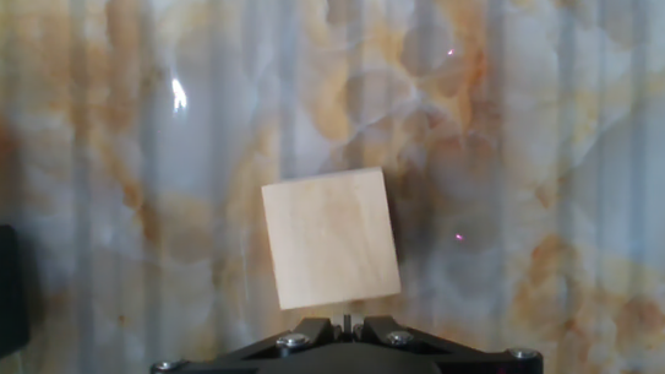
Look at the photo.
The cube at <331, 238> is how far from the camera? ~0.263 m.
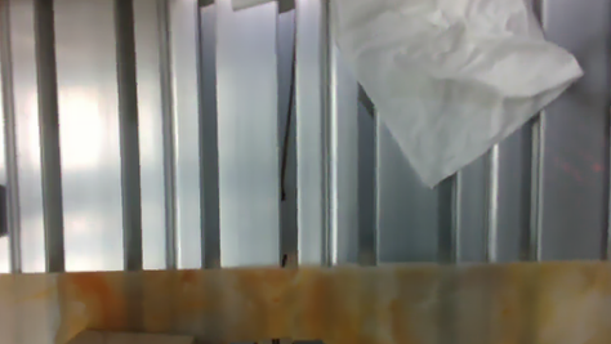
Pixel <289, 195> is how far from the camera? ~0.293 m.
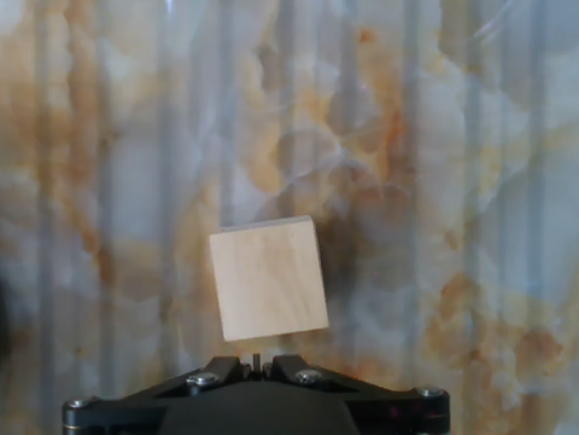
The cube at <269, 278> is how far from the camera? ~0.300 m.
